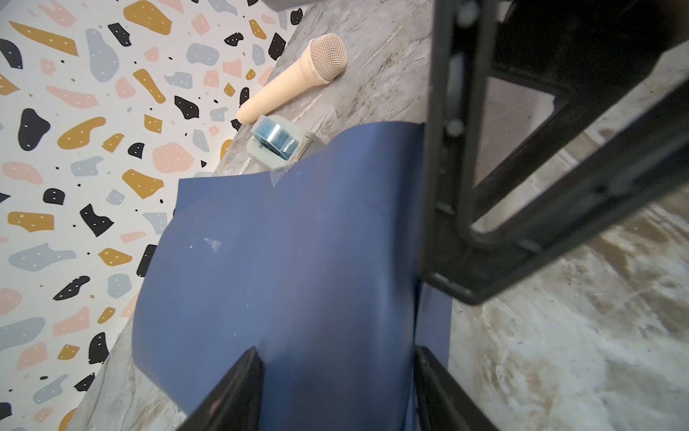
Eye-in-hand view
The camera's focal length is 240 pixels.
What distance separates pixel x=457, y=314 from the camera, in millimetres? About 133 mm.
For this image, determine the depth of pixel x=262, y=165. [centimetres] About 27 cm.
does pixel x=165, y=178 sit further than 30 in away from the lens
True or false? False.
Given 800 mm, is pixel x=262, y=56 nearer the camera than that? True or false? True.
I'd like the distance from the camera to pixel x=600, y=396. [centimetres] About 9 cm.
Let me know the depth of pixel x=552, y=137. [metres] About 0.09 m.
